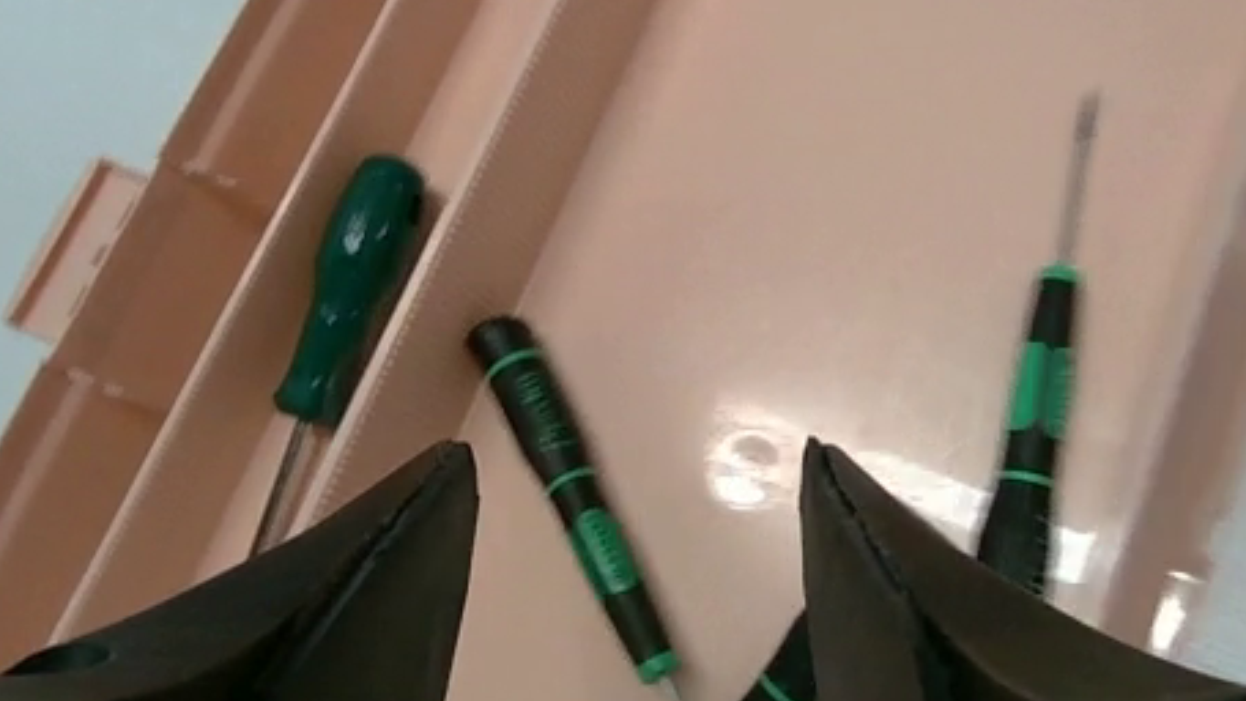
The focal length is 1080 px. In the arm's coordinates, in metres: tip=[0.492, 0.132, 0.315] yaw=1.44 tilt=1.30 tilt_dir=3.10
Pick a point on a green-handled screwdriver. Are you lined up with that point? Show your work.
Green-handled screwdriver: pixel (502, 343)
Going straight down, the gripper lands at: (800, 594)
Gap right in the image: about -0.072 m
Gap up in the image: about 0.064 m
Image right, in the arm's axes = (cos(yaw), sin(yaw)) = (cos(1.44), sin(1.44)) = (0.130, 0.991)
Image up, in the arm's axes = (-sin(yaw), cos(yaw)) = (-0.991, 0.130)
Move = gap right * image right + gap up * image up = -0.072 * (0.130, 0.991) + 0.064 * (-0.991, 0.130) = (-0.073, -0.063) m
Target = tip + move = (0.492, 0.132) + (-0.073, -0.063) = (0.419, 0.069) m
Length of the move = sqrt((-0.073)^2 + (-0.063)^2) = 0.096 m
Lined up (within 0.02 m)? 0.096 >= 0.02, so no
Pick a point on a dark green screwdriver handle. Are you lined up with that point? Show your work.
Dark green screwdriver handle: pixel (373, 223)
Going straight down, the gripper lands at: (800, 594)
Gap right in the image: about -0.154 m
Gap up in the image: about 0.140 m
Image right, in the arm's axes = (cos(yaw), sin(yaw)) = (cos(1.44), sin(1.44)) = (0.130, 0.991)
Image up, in the arm's axes = (-sin(yaw), cos(yaw)) = (-0.991, 0.130)
Move = gap right * image right + gap up * image up = -0.154 * (0.130, 0.991) + 0.140 * (-0.991, 0.130) = (-0.159, -0.134) m
Target = tip + move = (0.492, 0.132) + (-0.159, -0.134) = (0.333, -0.002) m
Length of the move = sqrt((-0.159)^2 + (-0.134)^2) = 0.208 m
Lined up (within 0.02 m)? 0.208 >= 0.02, so no
